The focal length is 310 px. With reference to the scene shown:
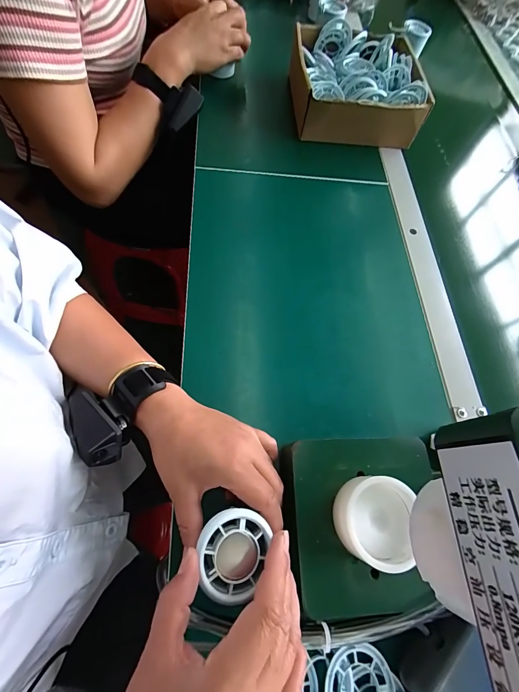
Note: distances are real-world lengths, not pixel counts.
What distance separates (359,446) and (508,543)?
0.639 ft

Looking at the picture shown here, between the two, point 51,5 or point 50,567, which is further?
point 51,5

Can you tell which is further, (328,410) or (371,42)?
(371,42)

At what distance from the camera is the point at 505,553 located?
7.9 cm

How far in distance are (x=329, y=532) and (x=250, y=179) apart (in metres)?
0.452

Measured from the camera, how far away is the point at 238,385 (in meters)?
0.326

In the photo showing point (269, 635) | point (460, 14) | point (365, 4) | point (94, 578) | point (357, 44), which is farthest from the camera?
point (460, 14)

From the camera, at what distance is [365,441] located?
0.270 metres

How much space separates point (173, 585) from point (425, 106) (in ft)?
2.181

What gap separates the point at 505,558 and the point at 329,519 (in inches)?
7.32

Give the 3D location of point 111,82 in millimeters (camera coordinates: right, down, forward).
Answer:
(-242, -430, 499)

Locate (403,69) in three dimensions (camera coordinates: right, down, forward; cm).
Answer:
(23.2, -44.6, 49.1)

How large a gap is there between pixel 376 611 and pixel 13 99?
66.5 centimetres

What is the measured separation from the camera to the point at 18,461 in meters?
0.184

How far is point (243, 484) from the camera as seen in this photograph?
22.6 centimetres

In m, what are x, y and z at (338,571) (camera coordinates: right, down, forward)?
(0.060, 0.171, 0.231)

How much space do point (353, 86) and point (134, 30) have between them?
375 mm

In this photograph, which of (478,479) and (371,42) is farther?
(371,42)

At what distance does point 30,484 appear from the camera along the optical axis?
7.37 inches

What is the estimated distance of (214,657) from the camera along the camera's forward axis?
16.0 centimetres

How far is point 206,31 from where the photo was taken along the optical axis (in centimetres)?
48.4

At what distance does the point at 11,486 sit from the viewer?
177 millimetres

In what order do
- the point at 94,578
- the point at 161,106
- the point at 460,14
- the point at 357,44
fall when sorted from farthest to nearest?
the point at 460,14, the point at 357,44, the point at 161,106, the point at 94,578
